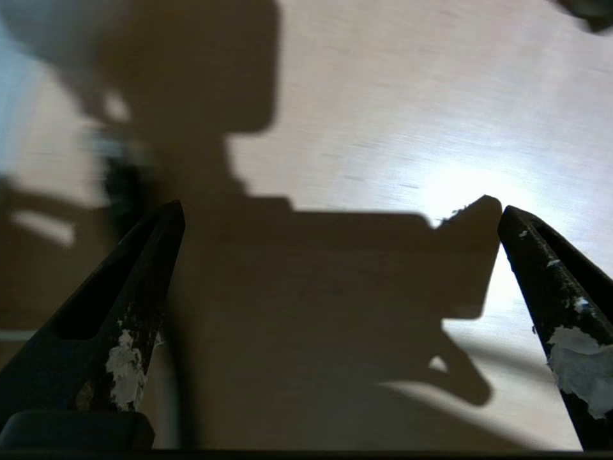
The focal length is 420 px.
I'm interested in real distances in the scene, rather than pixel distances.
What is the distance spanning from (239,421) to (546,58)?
0.159 meters

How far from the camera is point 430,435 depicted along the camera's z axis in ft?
0.489

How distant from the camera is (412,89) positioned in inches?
5.14

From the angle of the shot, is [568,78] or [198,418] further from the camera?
[198,418]

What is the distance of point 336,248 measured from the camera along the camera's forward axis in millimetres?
140

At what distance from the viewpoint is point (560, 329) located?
0.086 m

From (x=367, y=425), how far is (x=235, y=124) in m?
0.115

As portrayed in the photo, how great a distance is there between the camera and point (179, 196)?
0.469ft

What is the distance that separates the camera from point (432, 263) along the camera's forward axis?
0.139 meters

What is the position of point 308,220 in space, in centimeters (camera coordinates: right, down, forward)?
(0.0, -0.3, 14.0)

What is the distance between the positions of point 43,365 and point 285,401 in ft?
0.327

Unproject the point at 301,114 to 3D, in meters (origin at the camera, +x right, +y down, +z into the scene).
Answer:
(-0.002, -0.037, 0.134)

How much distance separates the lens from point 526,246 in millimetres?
103

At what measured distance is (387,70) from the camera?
0.130m

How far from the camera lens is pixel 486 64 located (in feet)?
0.420

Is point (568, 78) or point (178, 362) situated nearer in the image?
point (568, 78)

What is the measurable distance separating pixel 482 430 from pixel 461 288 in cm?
5.4

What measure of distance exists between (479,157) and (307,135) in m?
0.055

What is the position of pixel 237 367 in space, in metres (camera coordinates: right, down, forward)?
(-0.025, 0.049, 0.150)
